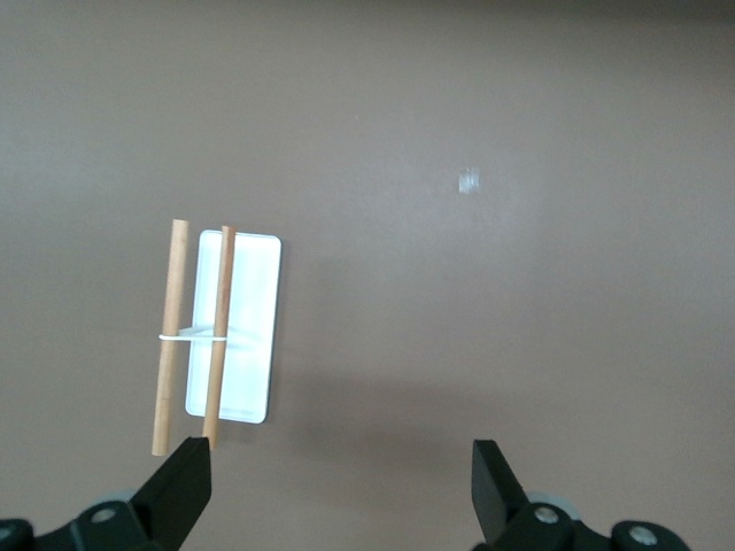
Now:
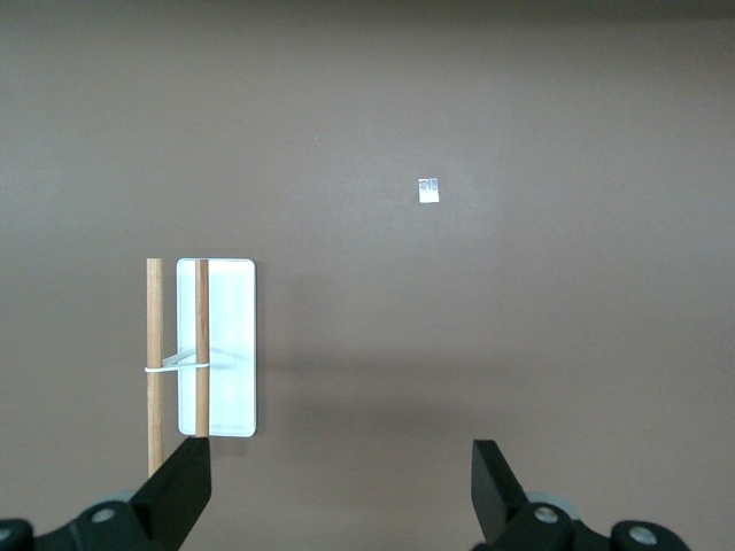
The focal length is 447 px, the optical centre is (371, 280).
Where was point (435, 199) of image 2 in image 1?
[475, 189]
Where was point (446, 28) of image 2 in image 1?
[500, 15]
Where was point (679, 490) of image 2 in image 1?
[716, 524]
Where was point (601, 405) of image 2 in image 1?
[635, 422]
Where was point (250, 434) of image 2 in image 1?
[260, 421]
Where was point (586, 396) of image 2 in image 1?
[619, 411]
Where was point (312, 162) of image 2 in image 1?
[350, 142]
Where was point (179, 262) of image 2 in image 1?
[203, 233]
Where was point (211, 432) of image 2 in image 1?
[221, 415]
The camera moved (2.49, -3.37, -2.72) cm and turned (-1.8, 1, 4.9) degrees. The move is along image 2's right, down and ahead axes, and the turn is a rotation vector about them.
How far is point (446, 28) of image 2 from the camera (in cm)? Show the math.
Match in image 1: (500, 15)
Lens distortion: small
Corrected for the turn = (500, 15) rotated by (1.8, -1, -4.9) degrees = (470, -13)
Disparity in y = -13 − 28 = -41 px
Pixels from centre = -13 − 280 = -293 px
Depth = (focal length × move down − pixels from centre × move ahead) / disparity = (447 × (-3.37) − (-293) × (-2.72)) / (-41) = (-1506.39 − 796.96) / (-41) = -2303.35 / (-41) = 56.2 cm
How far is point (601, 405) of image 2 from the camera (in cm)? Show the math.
Match in image 1: (635, 422)
Lens distortion: small
Corrected for the turn = (635, 422) rotated by (1.8, -1, -4.9) degrees = (633, 383)
Disparity in x = 633 − 601 = 32 px
Pixels from centre = 633 − 371 = 262 px
Depth = (focal length × move right − pixels from centre × move ahead) / disparity = (447 × 2.49 − 262 × (-2.72)) / 32 = (1113.03 − (-712.64)) / 32 = 1825.67 / 32 = 57.1 cm
